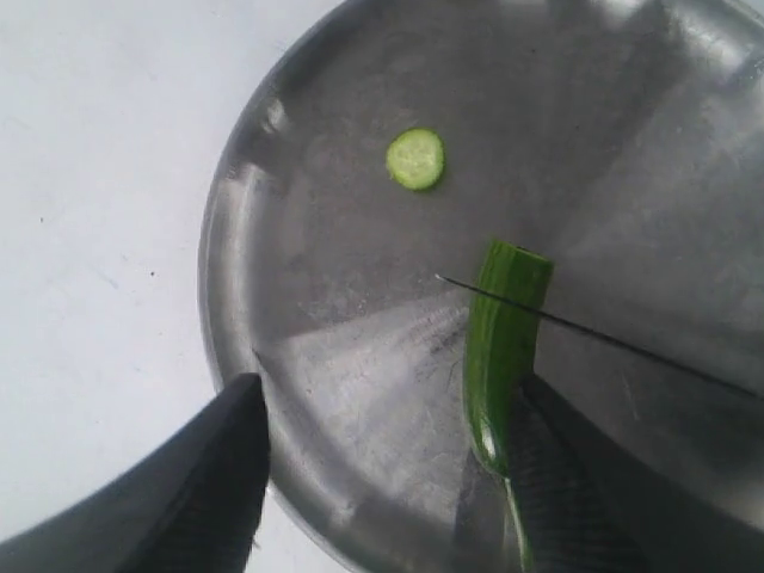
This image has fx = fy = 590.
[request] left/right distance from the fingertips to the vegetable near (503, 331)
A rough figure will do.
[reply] From here, 0.04 meters to the right.
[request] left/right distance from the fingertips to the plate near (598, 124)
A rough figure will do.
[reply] From here, 0.09 meters to the right.
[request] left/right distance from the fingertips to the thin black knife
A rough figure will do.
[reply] From here, 0.06 meters to the right.
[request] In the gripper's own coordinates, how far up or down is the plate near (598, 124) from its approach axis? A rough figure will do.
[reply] Shift 0.04 meters up.
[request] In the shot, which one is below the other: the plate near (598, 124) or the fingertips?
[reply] In the shot, the fingertips are below the plate near (598, 124).
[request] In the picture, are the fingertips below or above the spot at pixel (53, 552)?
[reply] The fingertips appear above the spot at pixel (53, 552) in the picture.
